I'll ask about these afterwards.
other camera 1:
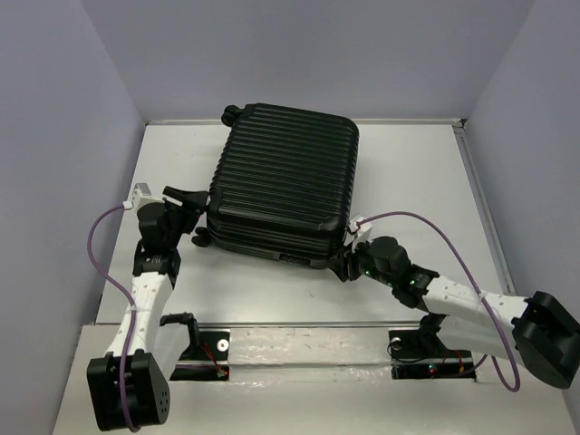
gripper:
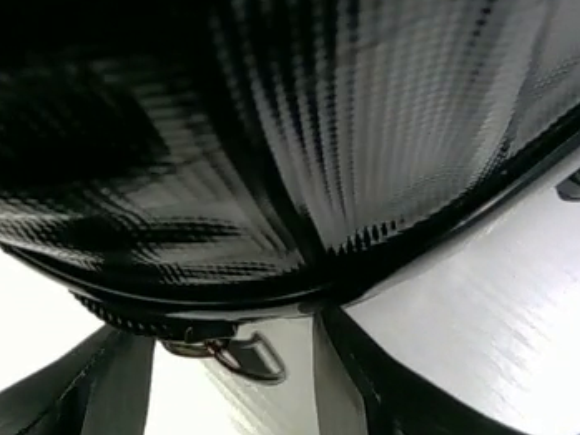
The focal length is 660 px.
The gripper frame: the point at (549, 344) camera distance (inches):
8.1
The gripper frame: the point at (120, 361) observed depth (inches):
4.6
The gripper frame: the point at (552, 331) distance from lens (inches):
8.1
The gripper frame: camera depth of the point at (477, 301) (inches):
8.4
